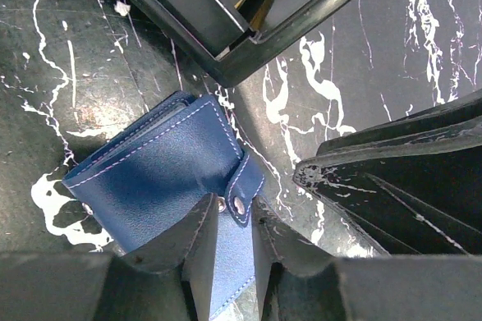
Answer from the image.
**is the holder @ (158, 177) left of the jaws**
yes

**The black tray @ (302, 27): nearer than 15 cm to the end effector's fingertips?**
yes

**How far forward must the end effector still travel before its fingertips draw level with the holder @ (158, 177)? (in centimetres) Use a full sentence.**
The approach depth from the fingertips to the holder @ (158, 177) is about 0.7 cm.

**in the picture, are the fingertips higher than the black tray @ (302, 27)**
No.

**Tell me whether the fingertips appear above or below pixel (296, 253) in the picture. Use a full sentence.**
In the picture, the fingertips are above pixel (296, 253).

